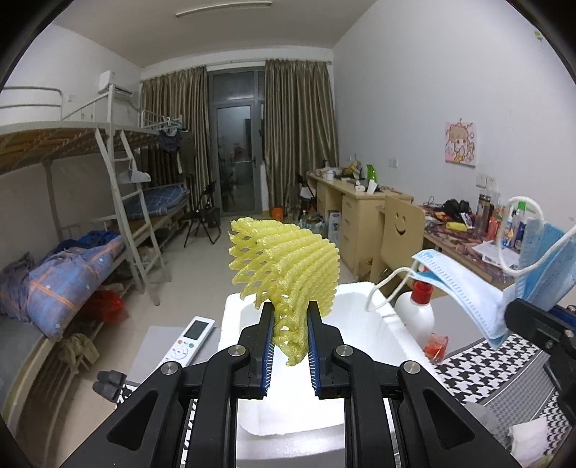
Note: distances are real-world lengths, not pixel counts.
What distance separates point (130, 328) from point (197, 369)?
1.784 metres

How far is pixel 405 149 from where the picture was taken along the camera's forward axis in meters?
1.713

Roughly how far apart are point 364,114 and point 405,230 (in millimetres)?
2081

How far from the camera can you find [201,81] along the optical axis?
2.631 meters

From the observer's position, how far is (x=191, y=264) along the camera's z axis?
223.6cm

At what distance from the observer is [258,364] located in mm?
71

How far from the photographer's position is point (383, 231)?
4.388 ft

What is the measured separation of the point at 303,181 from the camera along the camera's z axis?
3.043 metres

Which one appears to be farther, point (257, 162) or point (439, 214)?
point (257, 162)

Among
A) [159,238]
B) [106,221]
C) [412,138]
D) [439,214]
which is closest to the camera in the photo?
[439,214]

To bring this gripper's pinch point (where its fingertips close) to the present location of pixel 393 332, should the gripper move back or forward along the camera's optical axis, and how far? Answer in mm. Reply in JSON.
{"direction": "forward", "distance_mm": 52}

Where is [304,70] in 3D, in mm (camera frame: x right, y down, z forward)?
(238, -3013, 2793)

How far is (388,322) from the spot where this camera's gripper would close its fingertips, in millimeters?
123

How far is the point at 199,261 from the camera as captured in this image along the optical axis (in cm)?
230.7

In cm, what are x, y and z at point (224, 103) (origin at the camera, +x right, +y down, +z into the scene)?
(-110.9, -250.6, 304.0)

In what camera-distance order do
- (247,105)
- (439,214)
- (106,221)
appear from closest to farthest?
(439,214), (106,221), (247,105)

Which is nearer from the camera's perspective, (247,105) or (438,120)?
(438,120)

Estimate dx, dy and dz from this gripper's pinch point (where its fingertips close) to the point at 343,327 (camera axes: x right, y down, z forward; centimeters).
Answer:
(6.8, 6.1, 13.0)

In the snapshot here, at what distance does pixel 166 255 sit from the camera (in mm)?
2431

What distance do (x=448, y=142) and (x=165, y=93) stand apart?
4.019 m

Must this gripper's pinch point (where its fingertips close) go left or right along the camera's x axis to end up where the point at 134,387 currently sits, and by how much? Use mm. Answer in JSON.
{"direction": "left", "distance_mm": 261}

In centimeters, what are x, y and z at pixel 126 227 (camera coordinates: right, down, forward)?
(-118.6, -17.0, 128.3)

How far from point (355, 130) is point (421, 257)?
122.56 inches

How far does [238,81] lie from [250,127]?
91.0cm

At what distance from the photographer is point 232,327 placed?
19.6 centimetres

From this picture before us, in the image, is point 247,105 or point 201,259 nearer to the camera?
point 201,259

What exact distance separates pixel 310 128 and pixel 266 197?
1.391 m
